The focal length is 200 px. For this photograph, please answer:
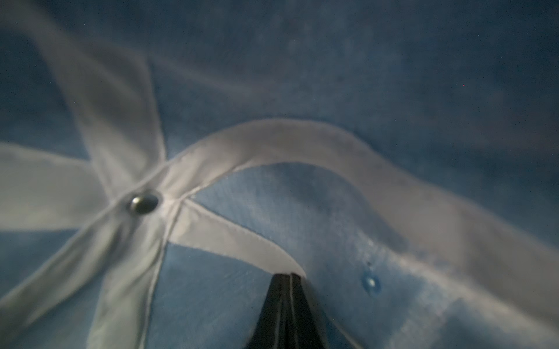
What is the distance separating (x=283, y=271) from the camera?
13.2cm

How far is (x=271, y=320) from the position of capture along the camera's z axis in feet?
0.221

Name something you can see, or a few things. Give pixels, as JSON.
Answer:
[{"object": "metal rivet", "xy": [144, 203]}, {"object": "white seam tape", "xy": [236, 238]}]

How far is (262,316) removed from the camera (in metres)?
0.070

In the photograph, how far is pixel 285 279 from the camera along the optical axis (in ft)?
0.291
